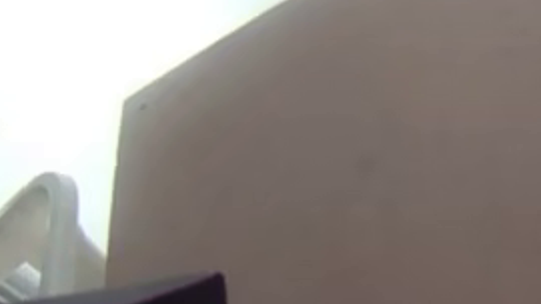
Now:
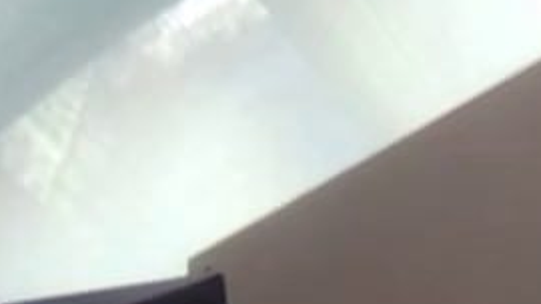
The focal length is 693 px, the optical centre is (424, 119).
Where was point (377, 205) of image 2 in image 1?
[327, 28]
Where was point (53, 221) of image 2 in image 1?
out of view
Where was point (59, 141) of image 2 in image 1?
out of view
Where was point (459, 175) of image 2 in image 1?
out of view
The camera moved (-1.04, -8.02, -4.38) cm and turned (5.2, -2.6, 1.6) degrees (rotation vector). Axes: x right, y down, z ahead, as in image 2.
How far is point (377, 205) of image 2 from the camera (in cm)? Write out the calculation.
In image 1: (327, 28)
Lens distortion: small
Without the rotation = (327, 28) rotated by (-5.2, 2.6, -1.6) degrees = (358, 94)
Shift in y = 94 - 205 = -111 px
Pixels from centre = 94 - 119 = -25 px
Depth = (focal length * move down - pixels from centre * move ahead) / shift = (693 * (-8.02) - (-25) * (-4.38)) / (-111) = (-5557.86 - 109.5) / (-111) = -5667.36 / (-111) = 51.1 cm
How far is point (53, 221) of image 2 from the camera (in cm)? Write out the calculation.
In image 1: out of view, so can't triangulate
Estimated depth ~ 68.8 cm
